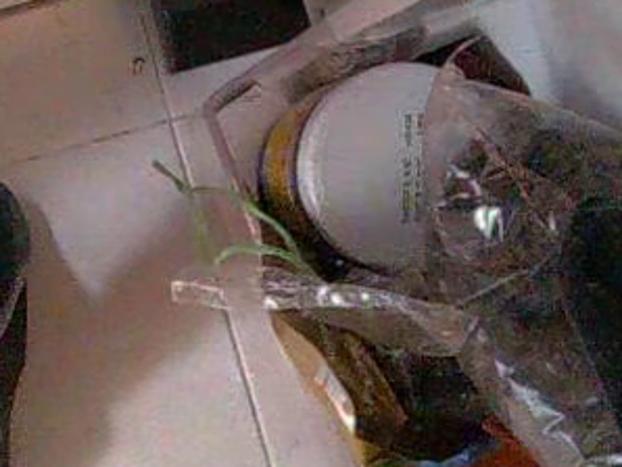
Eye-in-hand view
<question>What's the length of the vector from the spot at (247, 347) to the spot at (151, 96)? In cm, please.</question>
<answer>18.4 cm</answer>
<question>Need depth of the spot at (142, 247) from the camera. In cm, please.</question>
<answer>57.6 cm</answer>
<question>If I drew a straight line from the spot at (142, 247) to the spot at (124, 347), how long would it be? In cm, please.</question>
<answer>6.9 cm</answer>
<question>How far is the spot at (243, 359) from me, looking through this camera? In cm, please.</question>
<answer>57.8 cm</answer>
<question>i need the depth for the spot at (124, 347)
In cm, please.</question>
<answer>57.5 cm</answer>
<question>Where along the depth axis is the spot at (111, 240), counting from the camera? In cm, please.</question>
<answer>57.5 cm</answer>
